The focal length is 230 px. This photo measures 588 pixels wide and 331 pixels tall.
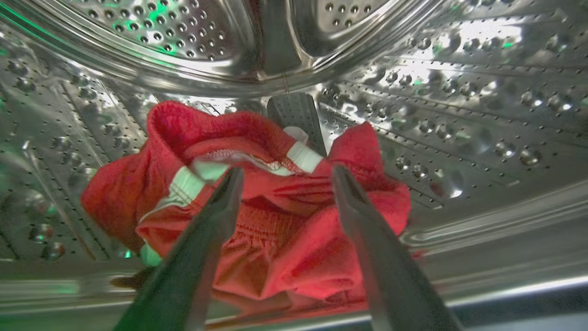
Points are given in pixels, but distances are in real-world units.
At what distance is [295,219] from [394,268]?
0.288 ft

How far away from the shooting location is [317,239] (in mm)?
127

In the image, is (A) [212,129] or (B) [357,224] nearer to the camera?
(B) [357,224]

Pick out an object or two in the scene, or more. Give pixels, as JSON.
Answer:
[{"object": "clothes", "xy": [284, 243]}, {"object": "steel drum", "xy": [437, 92]}]

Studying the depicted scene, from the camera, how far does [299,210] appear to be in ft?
0.474

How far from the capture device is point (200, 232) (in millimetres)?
76

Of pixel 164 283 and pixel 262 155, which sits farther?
pixel 262 155

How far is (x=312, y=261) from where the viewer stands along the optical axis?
12.5cm

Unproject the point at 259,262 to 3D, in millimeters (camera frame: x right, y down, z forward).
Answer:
(-19, 59, 130)

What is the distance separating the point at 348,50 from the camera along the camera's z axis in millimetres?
319

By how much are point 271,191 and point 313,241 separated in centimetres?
4.1

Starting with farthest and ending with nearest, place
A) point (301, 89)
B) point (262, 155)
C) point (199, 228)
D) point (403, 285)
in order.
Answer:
1. point (301, 89)
2. point (262, 155)
3. point (199, 228)
4. point (403, 285)

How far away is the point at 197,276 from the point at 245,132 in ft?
0.412

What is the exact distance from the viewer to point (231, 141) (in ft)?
0.531

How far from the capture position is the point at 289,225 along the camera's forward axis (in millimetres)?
139

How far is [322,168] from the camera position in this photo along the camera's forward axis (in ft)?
0.493

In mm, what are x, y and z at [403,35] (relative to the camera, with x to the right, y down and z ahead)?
(145, -162, 291)

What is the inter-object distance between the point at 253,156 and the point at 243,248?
0.193 ft
